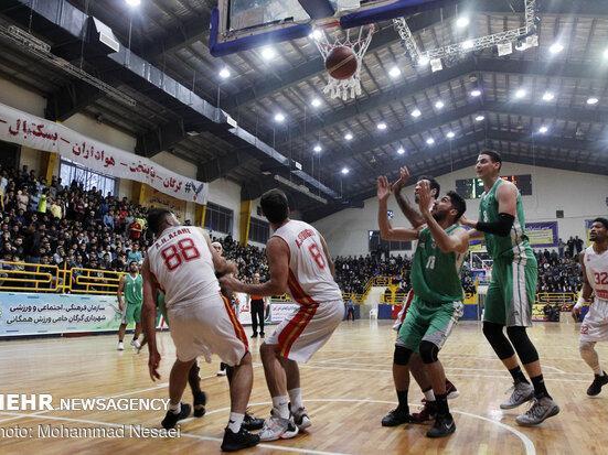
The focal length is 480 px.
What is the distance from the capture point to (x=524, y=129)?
25942 millimetres

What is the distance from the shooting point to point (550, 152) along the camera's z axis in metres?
29.1

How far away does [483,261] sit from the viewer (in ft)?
90.6

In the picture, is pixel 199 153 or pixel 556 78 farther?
pixel 199 153

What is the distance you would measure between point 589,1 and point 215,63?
11216 mm

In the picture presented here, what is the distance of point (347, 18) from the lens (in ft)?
18.7

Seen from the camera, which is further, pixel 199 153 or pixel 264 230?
pixel 264 230

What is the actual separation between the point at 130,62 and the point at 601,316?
12680mm

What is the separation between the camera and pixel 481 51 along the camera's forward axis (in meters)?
18.6

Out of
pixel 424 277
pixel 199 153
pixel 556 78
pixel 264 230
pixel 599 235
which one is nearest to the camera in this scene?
pixel 424 277

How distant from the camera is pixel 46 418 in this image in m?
3.60

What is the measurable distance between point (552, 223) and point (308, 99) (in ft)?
63.8

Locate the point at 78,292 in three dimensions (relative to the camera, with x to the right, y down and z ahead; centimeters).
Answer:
(-615, 178, 1312)

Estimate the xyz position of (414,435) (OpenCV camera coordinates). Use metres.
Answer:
(0.73, 1.38, 3.16)

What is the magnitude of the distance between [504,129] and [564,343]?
1841cm

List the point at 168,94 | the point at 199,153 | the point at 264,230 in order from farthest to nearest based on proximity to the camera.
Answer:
1. the point at 264,230
2. the point at 199,153
3. the point at 168,94

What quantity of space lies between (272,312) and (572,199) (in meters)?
21.4

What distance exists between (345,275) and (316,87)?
1565 cm

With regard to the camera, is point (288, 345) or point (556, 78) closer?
point (288, 345)

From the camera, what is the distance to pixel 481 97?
22.8 metres

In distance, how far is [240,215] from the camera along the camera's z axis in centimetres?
2812

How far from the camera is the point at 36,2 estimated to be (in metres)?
10.4

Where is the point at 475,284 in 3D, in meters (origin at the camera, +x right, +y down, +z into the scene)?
(9.40, 3.15, 26.30)
